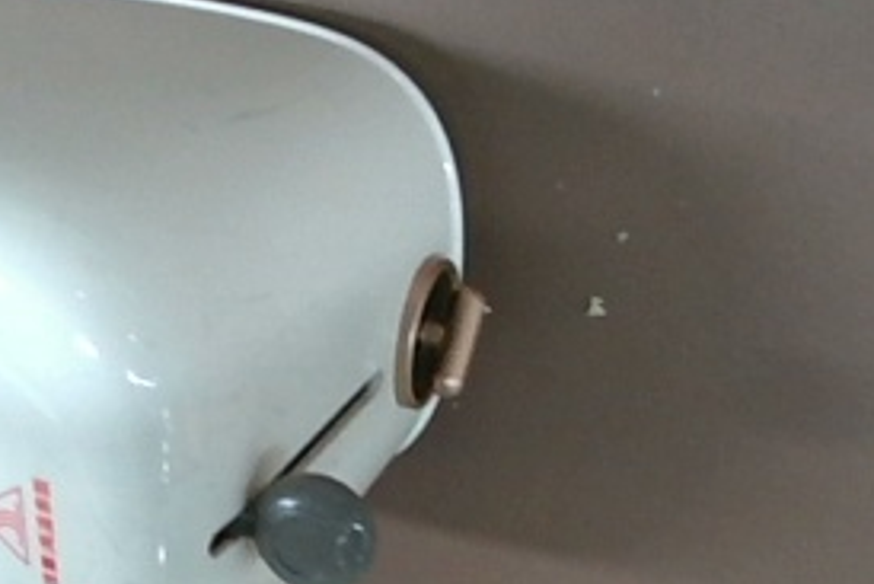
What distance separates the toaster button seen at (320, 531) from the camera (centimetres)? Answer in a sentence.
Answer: From where the picture was taken, the toaster button seen at (320, 531) is about 22.6 cm away.
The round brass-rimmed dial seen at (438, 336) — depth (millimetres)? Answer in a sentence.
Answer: Measured from the camera, the round brass-rimmed dial seen at (438, 336) is 313 mm away.
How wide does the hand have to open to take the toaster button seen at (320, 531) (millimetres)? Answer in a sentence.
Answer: Edge to edge, the toaster button seen at (320, 531) spans 23 mm.
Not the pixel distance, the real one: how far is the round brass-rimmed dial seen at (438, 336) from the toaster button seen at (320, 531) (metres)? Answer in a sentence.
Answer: Measured in 3D, the distance from the round brass-rimmed dial seen at (438, 336) to the toaster button seen at (320, 531) is 0.099 m.
